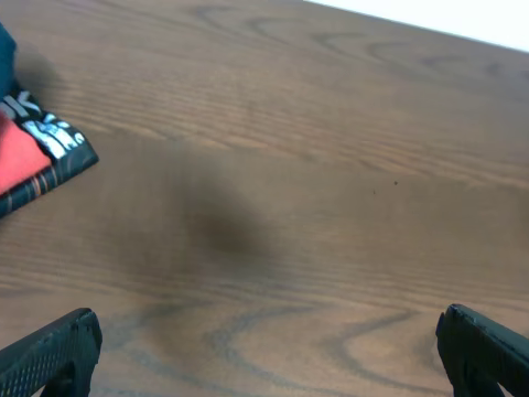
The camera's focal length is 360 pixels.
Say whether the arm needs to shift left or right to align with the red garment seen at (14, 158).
It's left for the red garment seen at (14, 158).

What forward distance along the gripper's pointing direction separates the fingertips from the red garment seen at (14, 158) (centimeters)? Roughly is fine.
23 centimeters more.

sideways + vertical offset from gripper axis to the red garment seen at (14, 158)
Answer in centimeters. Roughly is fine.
You'd move 22 centimeters to the left and 3 centimeters down.

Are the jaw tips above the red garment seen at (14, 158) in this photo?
No.

